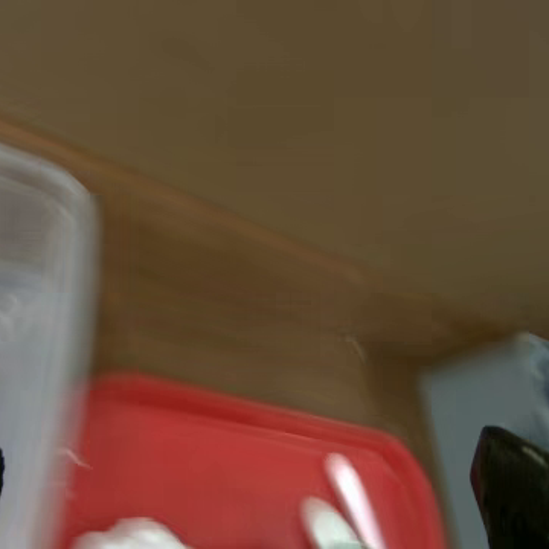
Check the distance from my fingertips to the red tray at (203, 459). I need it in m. Looks like 0.231 m.
